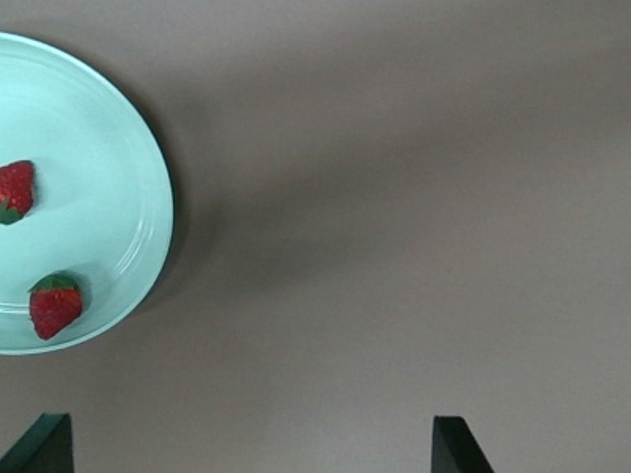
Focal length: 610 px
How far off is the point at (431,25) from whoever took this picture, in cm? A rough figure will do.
36cm
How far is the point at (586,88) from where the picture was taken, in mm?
392mm
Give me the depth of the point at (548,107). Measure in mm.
393mm
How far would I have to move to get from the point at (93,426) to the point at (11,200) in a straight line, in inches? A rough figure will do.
7in
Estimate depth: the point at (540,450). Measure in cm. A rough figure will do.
51cm
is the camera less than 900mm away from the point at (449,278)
Yes
